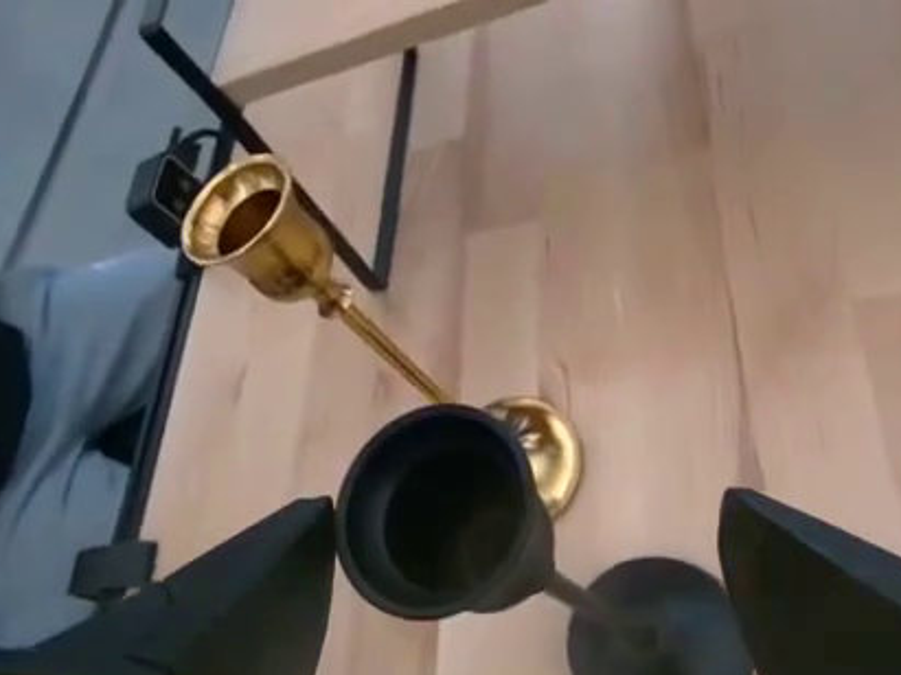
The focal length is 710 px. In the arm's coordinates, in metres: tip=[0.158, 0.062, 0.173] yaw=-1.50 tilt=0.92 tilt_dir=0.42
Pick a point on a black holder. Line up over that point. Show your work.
Black holder: pixel (441, 513)
Spot straight below the gripper: (706, 665)
Offset right in the picture ≈ -0.021 m
Offset up in the picture ≈ 0.006 m
Picture right, in the arm's axes = (cos(yaw), sin(yaw)) = (cos(-1.50), sin(-1.50)) = (0.071, -0.997)
Picture up, in the arm's axes = (-sin(yaw), cos(yaw)) = (0.997, 0.071)
Move = offset right × picture right + offset up × picture up = -0.021 × (0.071, -0.997) + 0.006 × (0.997, 0.071) = (0.004, 0.021) m
Goal = tip + move = (0.158, 0.062) + (0.004, 0.021) = (0.162, 0.083) m
Distance to move = √(0.004² + 0.021²) = 0.021 m
Lined up to begin with (within 0.02 m)? 0.021 ≥ 0.02, so no
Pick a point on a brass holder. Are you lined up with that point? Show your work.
Brass holder: pixel (259, 224)
Spot straight below the gripper: (706, 665)
Offset right in the picture ≈ -0.072 m
Offset up in the picture ≈ 0.088 m
Picture right, in the arm's axes = (cos(yaw), sin(yaw)) = (cos(-1.50), sin(-1.50)) = (0.071, -0.997)
Picture up, in the arm's axes = (-sin(yaw), cos(yaw)) = (0.997, 0.071)
Move = offset right × picture right + offset up × picture up = -0.072 × (0.071, -0.997) + 0.088 × (0.997, 0.071) = (0.083, 0.078) m
Goal = tip + move = (0.158, 0.062) + (0.083, 0.078) = (0.241, 0.140) m
Distance to move = √(0.083² + 0.078²) = 0.114 m
Lined up (within 0.02 m)? 0.114 ≥ 0.02, so no
